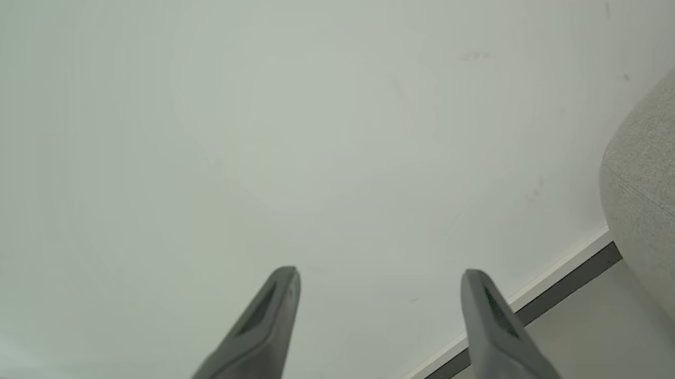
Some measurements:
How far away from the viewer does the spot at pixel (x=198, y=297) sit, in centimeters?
approx. 79.5 cm
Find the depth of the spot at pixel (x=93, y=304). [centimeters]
approx. 83.1 cm
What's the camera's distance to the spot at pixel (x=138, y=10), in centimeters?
approx. 62.5 cm
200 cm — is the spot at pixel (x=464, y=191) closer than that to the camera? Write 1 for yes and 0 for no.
1
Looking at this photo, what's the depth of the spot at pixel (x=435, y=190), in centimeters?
approx. 66.3 cm
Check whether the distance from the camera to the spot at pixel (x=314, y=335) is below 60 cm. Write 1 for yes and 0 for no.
0
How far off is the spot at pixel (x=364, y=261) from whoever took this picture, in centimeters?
approx. 72.7 cm
